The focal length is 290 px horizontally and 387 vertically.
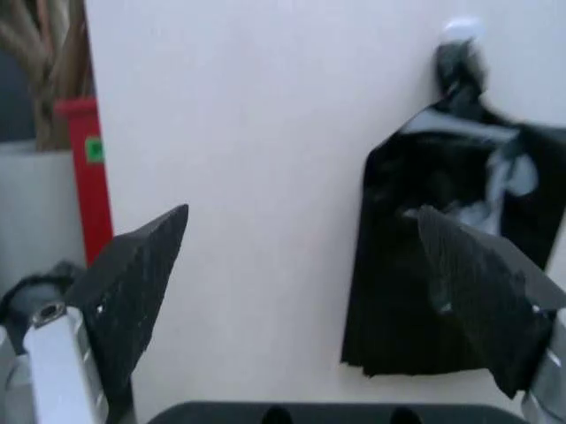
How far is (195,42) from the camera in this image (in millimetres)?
468

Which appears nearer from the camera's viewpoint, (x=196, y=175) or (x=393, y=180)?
(x=393, y=180)

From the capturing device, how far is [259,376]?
0.577 m

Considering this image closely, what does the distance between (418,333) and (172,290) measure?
44.7 centimetres

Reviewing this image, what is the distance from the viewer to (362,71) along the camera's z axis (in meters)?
0.469

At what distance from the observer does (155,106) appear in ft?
1.603

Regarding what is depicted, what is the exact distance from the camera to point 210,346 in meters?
0.569

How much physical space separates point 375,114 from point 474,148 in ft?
0.613

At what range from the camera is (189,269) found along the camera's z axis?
0.541 meters

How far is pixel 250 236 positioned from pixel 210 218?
0.077 metres

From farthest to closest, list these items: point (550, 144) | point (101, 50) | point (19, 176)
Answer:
point (19, 176) → point (101, 50) → point (550, 144)

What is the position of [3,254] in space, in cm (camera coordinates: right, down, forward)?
(-71.7, 7.7, 72.4)

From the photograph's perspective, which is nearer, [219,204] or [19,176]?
[219,204]

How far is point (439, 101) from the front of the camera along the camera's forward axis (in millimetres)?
475

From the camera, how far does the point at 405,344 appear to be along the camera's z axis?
0.488 m

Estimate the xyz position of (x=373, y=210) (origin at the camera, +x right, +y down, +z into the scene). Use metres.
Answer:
(0.138, -0.005, 0.432)

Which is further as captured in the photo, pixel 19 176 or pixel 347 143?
pixel 19 176

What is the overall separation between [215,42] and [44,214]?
0.592m

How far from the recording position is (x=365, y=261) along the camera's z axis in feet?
1.491

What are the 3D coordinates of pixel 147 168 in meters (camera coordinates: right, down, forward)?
(-0.243, -0.063, 0.508)

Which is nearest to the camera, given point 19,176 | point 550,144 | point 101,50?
point 550,144

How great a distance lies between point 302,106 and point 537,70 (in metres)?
0.379

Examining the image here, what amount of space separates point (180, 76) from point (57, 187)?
0.482 meters
